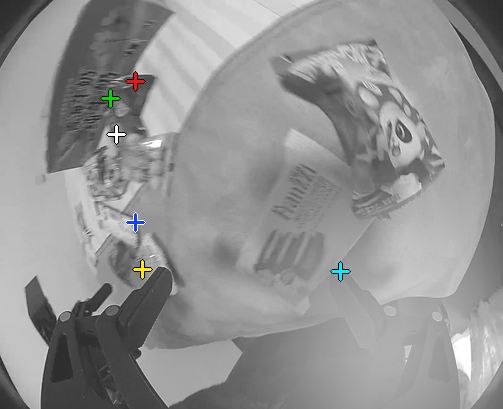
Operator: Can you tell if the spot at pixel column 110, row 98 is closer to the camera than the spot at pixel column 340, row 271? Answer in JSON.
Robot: {"estimate": false}
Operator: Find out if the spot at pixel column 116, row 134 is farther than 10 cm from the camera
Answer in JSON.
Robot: {"estimate": true}
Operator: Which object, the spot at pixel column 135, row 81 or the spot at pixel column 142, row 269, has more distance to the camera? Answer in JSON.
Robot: {"estimate": "spot at pixel column 142, row 269"}
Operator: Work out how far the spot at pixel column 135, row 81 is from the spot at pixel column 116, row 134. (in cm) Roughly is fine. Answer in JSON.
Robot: {"estimate_cm": 9}
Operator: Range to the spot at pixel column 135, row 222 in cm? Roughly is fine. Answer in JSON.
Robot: {"estimate_cm": 25}
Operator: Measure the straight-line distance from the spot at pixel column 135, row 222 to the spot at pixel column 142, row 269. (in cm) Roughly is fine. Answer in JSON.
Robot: {"estimate_cm": 8}
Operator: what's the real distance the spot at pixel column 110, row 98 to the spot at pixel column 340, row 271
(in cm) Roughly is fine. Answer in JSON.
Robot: {"estimate_cm": 31}
